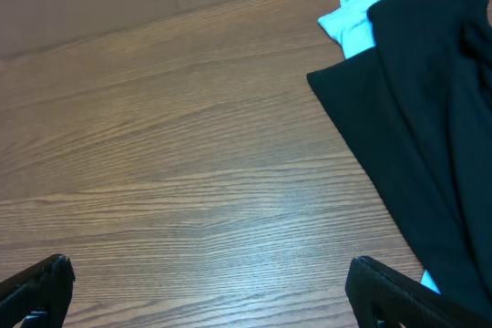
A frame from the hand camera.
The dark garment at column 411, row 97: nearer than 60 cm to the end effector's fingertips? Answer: Yes
